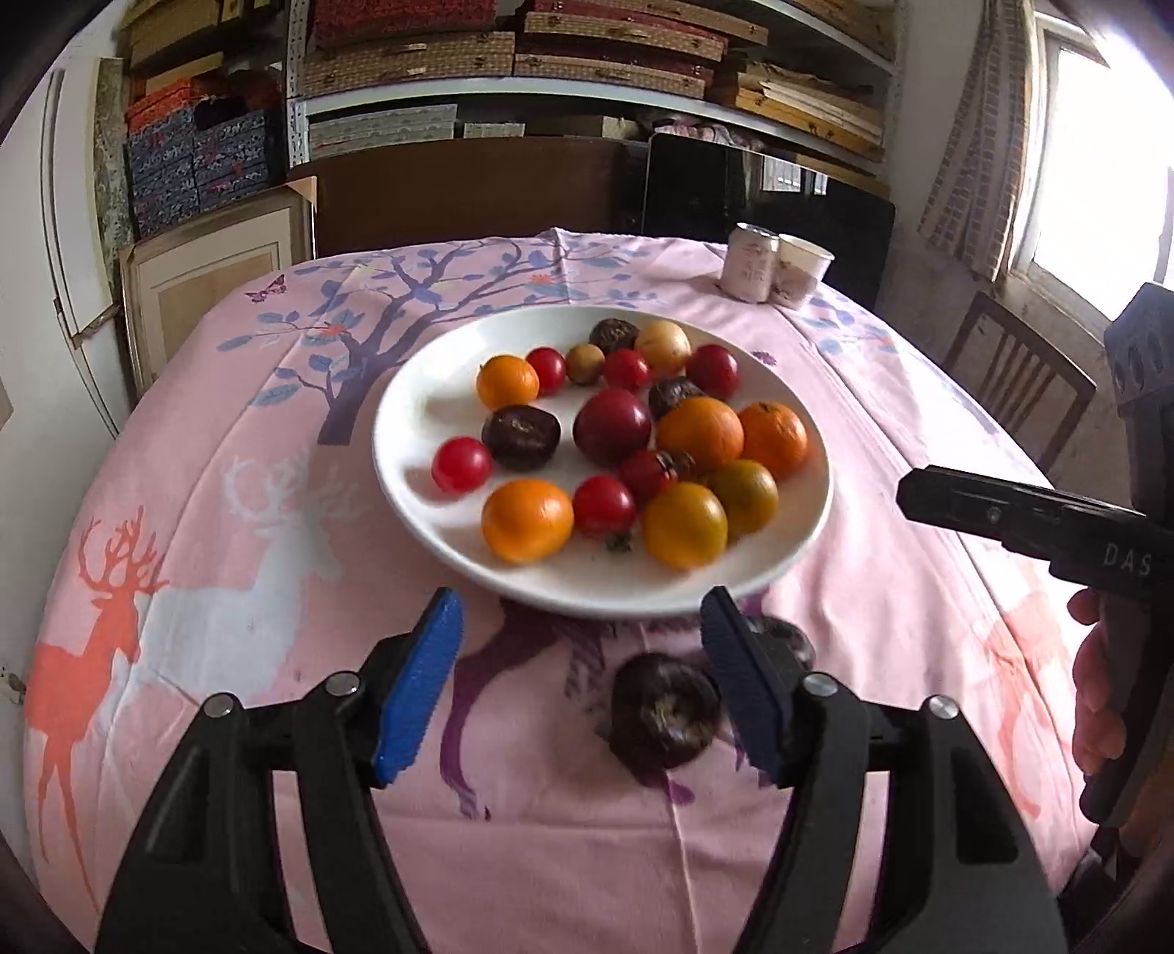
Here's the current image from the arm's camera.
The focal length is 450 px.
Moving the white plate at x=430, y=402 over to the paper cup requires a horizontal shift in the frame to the right.
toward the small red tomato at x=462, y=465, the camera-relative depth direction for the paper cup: closer
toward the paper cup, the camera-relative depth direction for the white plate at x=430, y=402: farther
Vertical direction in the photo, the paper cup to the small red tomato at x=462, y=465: down.
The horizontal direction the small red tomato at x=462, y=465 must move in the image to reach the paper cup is right.
